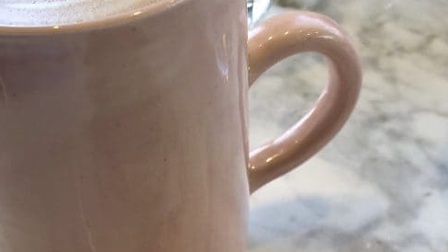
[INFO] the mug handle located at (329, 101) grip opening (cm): 3.0
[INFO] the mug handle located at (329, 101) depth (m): 0.345
